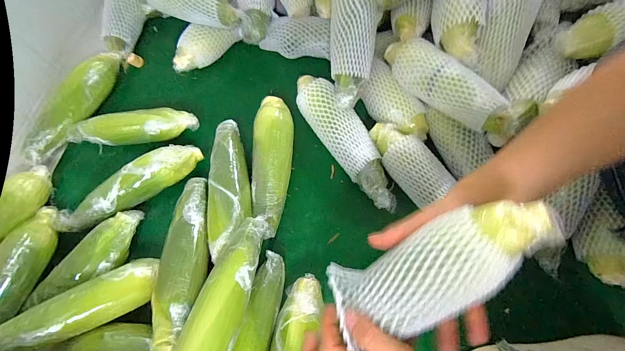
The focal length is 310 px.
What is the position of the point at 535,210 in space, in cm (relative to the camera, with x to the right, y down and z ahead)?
(17.1, 2.7, 23.5)

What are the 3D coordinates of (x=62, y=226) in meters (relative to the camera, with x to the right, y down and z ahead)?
(-0.394, 0.081, 0.484)

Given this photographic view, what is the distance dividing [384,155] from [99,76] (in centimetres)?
53.2

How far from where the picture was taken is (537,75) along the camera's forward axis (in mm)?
440

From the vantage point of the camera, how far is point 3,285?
40.4cm

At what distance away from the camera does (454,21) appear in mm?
452

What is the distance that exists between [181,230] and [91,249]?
128mm

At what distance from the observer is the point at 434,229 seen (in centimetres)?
26.7

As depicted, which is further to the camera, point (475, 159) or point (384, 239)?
point (475, 159)

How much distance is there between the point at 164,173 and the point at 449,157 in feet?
1.503

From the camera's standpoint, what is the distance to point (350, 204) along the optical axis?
517 millimetres

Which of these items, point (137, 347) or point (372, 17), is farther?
point (372, 17)

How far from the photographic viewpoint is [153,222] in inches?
19.94

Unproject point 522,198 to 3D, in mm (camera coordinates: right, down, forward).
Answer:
(196, 21, 286)

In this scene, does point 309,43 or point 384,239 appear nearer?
point 384,239

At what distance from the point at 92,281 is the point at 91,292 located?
17 millimetres

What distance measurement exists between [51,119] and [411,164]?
605 mm

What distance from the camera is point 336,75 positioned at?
1.619ft

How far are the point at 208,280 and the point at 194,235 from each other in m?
0.086

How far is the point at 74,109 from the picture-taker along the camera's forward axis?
1.790ft

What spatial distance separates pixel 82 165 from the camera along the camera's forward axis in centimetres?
56.3

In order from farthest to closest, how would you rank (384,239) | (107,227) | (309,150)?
(309,150) > (107,227) > (384,239)

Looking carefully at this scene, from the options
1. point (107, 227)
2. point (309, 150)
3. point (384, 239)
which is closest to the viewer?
point (384, 239)
